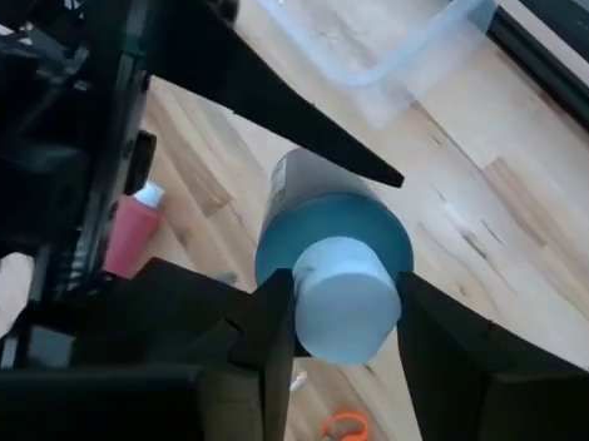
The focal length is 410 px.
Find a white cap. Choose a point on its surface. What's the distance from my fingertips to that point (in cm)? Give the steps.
Where the fingertips would meet: pixel (348, 287), depth ≈ 10.9 cm
White cap: pixel (347, 296), depth ≈ 9.4 cm
Forward = object depth - fingertip depth = 9.4 - 10.9 = -1.5 cm
Right of the fingertips ≈ -0.2 cm
Down from the fingertips ≈ -0.1 cm
Straight-line distance = √(forward² + right² + down²) = √((-1.5)² + (-0.2)² + (-0.1)²) = 1.5 cm
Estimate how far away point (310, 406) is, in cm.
40.9
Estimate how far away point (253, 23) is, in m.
0.496
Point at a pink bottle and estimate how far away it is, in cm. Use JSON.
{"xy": [135, 227], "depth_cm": 45.1}
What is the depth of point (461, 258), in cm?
39.4
